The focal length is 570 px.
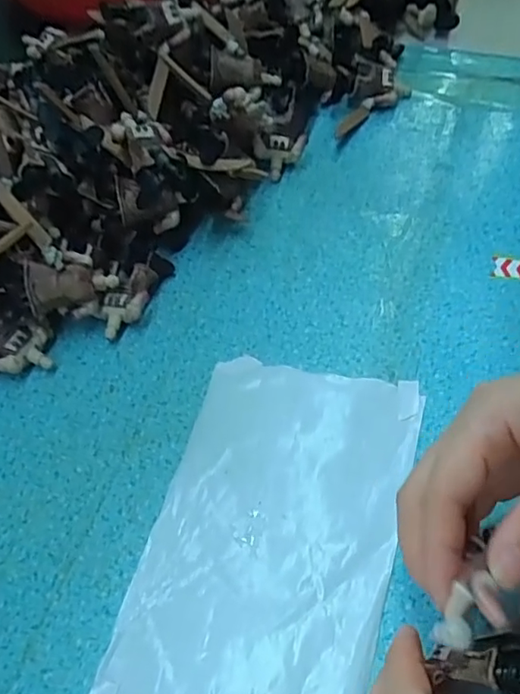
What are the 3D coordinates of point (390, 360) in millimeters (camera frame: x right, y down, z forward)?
(76, 10, 324)

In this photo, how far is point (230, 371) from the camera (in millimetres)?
331

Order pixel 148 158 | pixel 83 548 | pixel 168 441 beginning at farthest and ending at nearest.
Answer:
pixel 148 158 → pixel 168 441 → pixel 83 548

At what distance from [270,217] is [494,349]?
17.1 centimetres

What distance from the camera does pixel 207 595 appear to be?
0.26 meters

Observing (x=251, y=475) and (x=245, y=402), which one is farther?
(x=245, y=402)

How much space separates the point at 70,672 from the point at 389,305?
0.26 m

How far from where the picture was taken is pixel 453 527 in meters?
0.20

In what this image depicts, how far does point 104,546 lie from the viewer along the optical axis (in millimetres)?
276

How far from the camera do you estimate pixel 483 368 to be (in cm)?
31.4

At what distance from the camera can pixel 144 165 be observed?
347mm

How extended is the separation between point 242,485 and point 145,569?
0.208 ft

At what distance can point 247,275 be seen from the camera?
1.215 feet

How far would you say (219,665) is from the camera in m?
0.23

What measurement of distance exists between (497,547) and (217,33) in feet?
1.22

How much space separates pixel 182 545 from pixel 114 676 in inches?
2.58

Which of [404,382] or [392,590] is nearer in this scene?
[392,590]

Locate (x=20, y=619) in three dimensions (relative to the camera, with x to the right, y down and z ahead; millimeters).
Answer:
(-114, 131, 259)

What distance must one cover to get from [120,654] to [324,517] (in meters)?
0.11

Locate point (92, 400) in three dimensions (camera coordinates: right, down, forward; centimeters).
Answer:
(-9.4, 3.4, 32.8)

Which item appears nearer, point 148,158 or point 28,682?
point 28,682

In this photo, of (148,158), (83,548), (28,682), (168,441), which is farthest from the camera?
(148,158)

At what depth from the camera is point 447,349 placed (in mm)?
325
